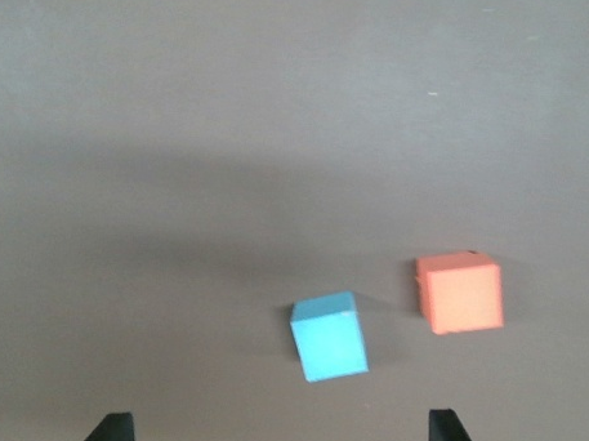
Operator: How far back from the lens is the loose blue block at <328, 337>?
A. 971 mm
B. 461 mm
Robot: B
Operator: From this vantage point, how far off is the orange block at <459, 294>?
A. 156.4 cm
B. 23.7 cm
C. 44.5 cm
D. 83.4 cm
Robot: C
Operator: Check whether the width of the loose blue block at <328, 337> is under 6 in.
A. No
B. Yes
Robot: B
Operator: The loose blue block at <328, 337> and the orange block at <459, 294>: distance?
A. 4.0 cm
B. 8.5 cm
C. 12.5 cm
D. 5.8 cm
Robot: C
